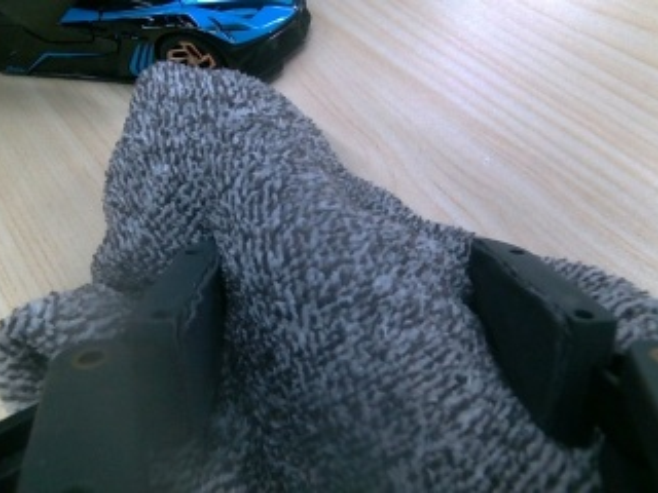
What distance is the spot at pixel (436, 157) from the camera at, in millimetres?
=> 140 mm.
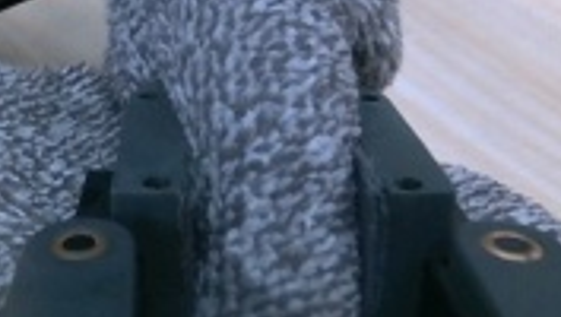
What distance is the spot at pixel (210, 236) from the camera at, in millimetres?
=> 78 mm.
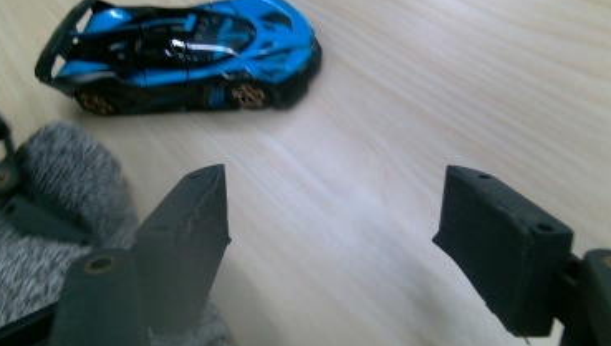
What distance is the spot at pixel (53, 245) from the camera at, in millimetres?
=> 129 mm.
